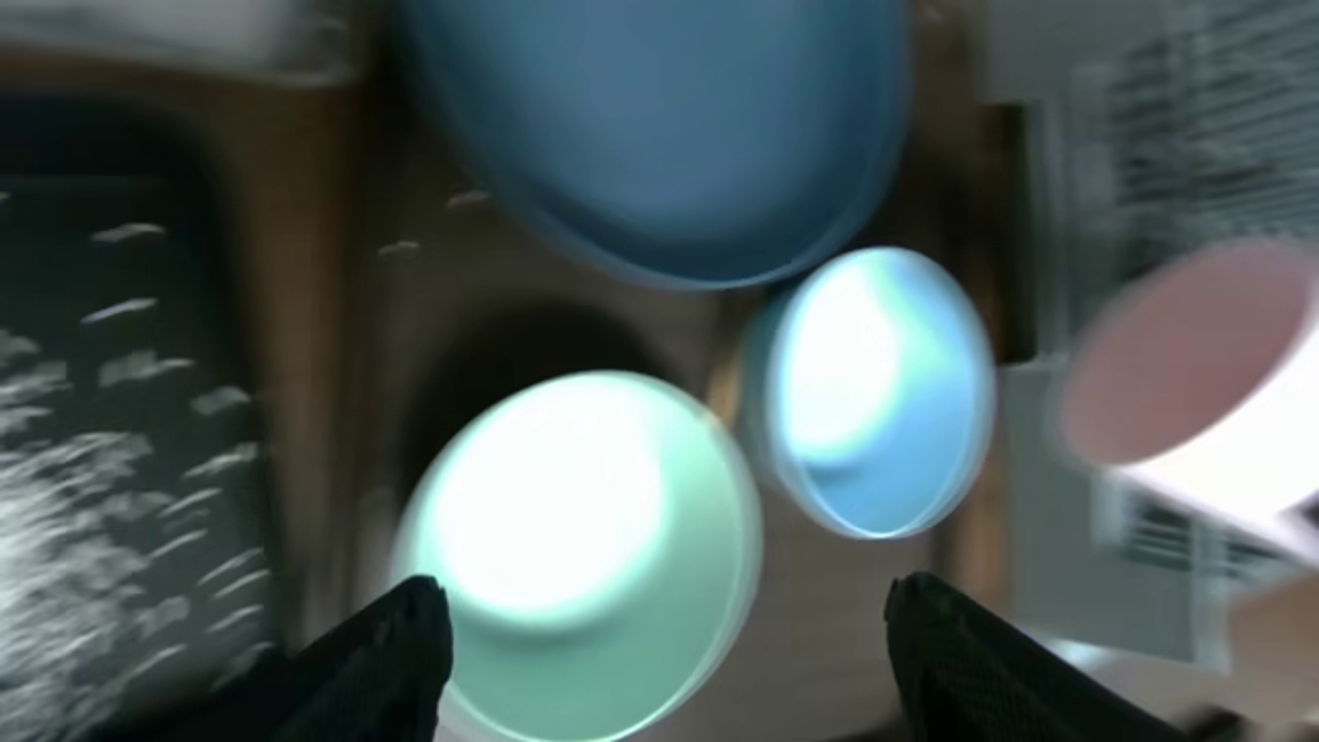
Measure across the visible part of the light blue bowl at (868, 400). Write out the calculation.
Real span ≈ 11.8 cm
Opposite edges: (854, 537), (881, 248)
Span in the image = √((881 - 854)² + (537 - 248)²) = 290 px
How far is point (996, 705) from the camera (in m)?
0.067
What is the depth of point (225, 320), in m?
0.208
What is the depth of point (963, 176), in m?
0.371
